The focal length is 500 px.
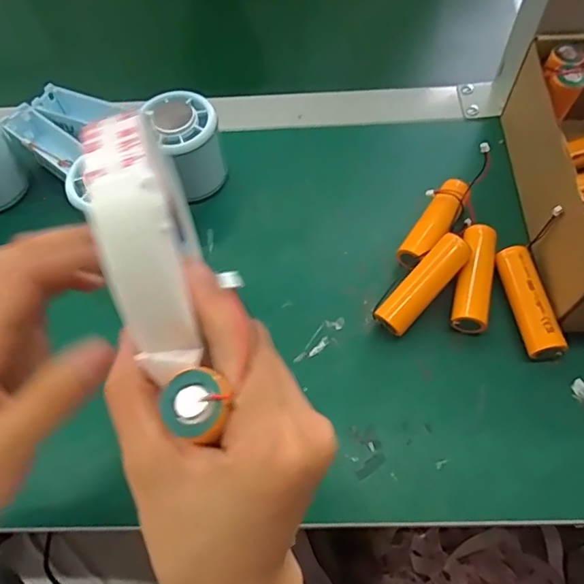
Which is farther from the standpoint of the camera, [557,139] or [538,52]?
[538,52]

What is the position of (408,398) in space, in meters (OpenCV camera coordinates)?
(0.070, 0.065, 0.306)

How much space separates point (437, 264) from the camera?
0.320 metres

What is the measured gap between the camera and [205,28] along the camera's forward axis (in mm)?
1130

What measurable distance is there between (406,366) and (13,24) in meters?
0.933

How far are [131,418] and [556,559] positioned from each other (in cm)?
68.7

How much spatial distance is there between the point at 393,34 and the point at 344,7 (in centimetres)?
14.4

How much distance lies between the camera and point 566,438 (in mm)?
291

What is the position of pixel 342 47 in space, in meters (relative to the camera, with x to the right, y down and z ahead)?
(0.130, -0.625, 1.289)

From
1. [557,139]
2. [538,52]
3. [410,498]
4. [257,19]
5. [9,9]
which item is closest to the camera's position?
[410,498]

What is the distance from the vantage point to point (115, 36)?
1.032 metres

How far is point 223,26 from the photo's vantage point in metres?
1.151

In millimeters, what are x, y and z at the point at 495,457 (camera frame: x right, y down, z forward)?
(117, 95, 289)

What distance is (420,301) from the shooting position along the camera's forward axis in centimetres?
31.8

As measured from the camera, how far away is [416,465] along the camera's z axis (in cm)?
28.8

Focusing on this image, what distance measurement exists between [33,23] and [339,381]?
3.008 ft

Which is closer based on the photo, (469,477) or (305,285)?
(469,477)

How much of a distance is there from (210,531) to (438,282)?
0.714 ft

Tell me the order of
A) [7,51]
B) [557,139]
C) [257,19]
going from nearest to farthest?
[557,139]
[7,51]
[257,19]

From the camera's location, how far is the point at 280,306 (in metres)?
0.340

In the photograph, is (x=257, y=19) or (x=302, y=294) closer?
(x=302, y=294)

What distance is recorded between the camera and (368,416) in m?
0.302

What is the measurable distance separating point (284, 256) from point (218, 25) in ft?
3.233
